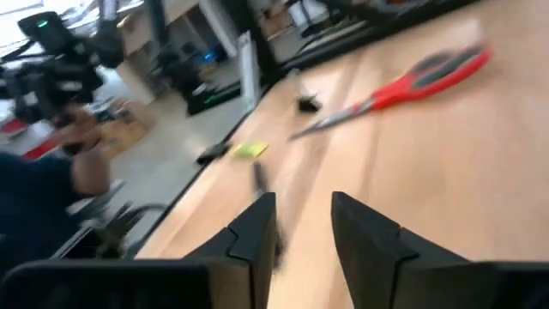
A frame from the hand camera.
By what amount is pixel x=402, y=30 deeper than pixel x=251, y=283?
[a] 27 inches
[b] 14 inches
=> b
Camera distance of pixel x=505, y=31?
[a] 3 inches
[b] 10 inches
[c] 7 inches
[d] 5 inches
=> b
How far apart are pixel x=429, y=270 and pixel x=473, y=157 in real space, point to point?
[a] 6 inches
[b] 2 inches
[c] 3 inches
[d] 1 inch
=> a
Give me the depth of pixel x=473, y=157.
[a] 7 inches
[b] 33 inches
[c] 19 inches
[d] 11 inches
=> a
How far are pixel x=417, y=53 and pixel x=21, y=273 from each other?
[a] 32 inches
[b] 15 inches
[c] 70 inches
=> b
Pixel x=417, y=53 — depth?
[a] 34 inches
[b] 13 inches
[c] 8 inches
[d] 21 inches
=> b
